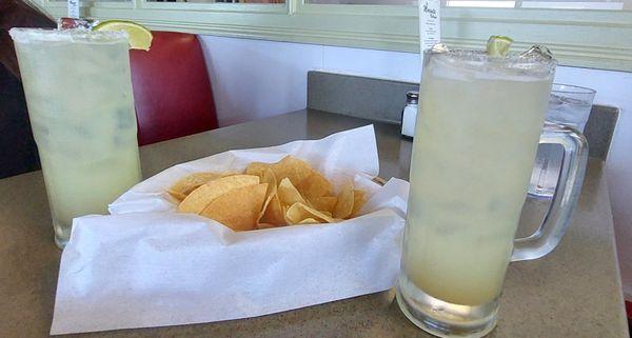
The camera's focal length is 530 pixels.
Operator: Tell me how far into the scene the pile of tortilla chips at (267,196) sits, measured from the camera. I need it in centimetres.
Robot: It's about 44.5 cm away.
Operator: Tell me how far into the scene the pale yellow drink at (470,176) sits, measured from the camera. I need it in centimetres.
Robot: It's about 34.9 cm away.
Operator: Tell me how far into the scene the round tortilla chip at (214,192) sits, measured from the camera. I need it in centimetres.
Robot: It's about 42.3 cm away.
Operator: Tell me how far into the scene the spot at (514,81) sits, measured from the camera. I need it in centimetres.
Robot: It's about 32.8 cm away.
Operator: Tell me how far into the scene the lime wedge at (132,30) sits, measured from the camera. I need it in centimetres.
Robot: It's about 47.5 cm away.
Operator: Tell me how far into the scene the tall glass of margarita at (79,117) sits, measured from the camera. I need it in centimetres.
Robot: It's about 43.3 cm away.
